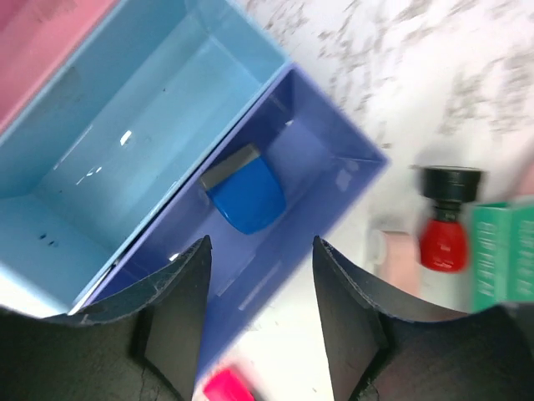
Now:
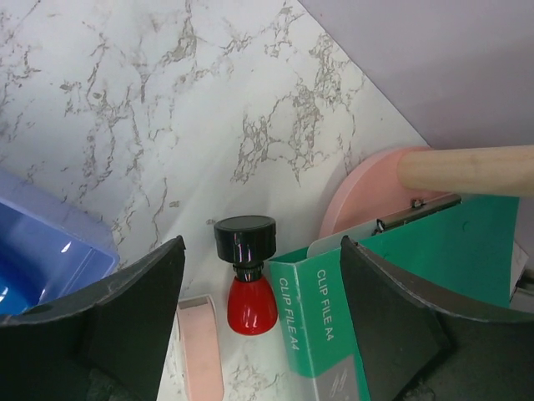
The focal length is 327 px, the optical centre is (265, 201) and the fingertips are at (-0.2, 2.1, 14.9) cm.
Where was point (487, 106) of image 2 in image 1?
out of view
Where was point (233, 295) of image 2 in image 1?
[427, 232]
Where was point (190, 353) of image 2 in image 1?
[397, 272]
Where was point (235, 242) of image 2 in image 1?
[449, 181]
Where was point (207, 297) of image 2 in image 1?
[404, 231]
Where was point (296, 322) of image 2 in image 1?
[492, 267]
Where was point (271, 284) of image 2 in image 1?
[468, 229]
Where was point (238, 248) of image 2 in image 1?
[451, 186]
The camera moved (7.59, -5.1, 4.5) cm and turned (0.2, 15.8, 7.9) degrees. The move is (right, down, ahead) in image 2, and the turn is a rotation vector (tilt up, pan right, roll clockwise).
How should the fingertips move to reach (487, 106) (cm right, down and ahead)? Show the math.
Match in image 1: out of view, so can't triangulate
Depth by eye ~ 23.3 cm
Right of the camera ~ 16.0 cm
Down from the camera ~ -6.8 cm
Offset = (right, down, depth) - fingertips = (16.0, -6.8, 23.3) - (-0.2, 2.1, 14.9) = (16.2, -8.9, 8.4) cm
Is that point where the fingertips would close? no
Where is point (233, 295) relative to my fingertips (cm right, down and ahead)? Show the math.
Match in image 1: (427, 232)
Lens distortion: small
With the camera's turn undone = (427, 232) rotated by (-0.2, -15.8, -7.9) degrees = (329, 216)
Disparity in x = 329 - 233 = 96 px
Pixels from centre = 329 - 265 = 64 px
Depth = (focal length * move right - pixels from centre * move ahead) / disparity = (327 * 7.59 - 64 * 4.5) / 96 = (2481.93 - 288) / 96 = 2193.93 / 96 = 22.9 cm
Right of the camera = (x - centre x) * depth / focal length = (233 - 265) * 22.9 / 327 = -2.2 cm
Down from the camera = (y - centre y) * depth / focal length = (295 - 201) * 22.9 / 327 = 6.6 cm
Offset = (right, down, depth) - fingertips = (-2.2, 6.6, 22.9) - (-0.2, 2.1, 14.9) = (-2.0, 4.5, 8.0) cm
Is that point where the fingertips would close? no
